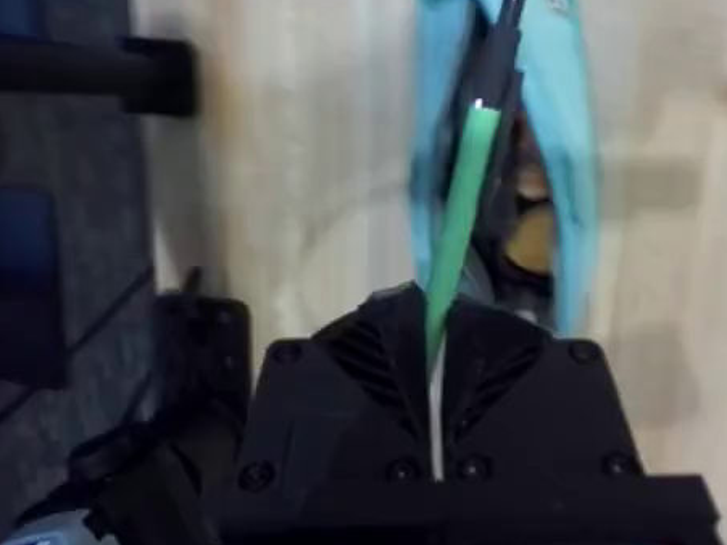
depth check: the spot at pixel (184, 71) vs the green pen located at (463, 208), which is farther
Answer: The spot at pixel (184, 71).
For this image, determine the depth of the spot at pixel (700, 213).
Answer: 33.2 centimeters.
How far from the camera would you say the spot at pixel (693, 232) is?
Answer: 33.6 centimeters.
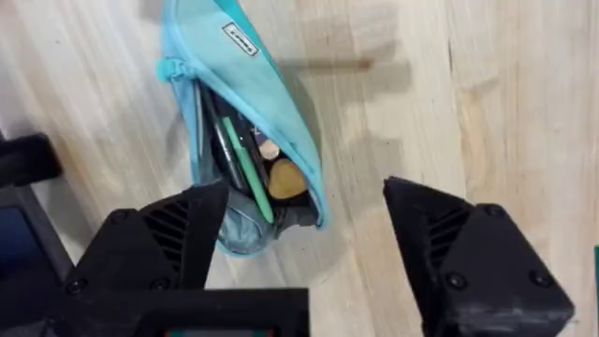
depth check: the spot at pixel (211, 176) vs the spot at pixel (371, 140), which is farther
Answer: The spot at pixel (371, 140).
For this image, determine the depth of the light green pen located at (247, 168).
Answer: 31.5 centimeters.
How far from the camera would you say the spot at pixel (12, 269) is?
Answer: 37.9 centimeters.
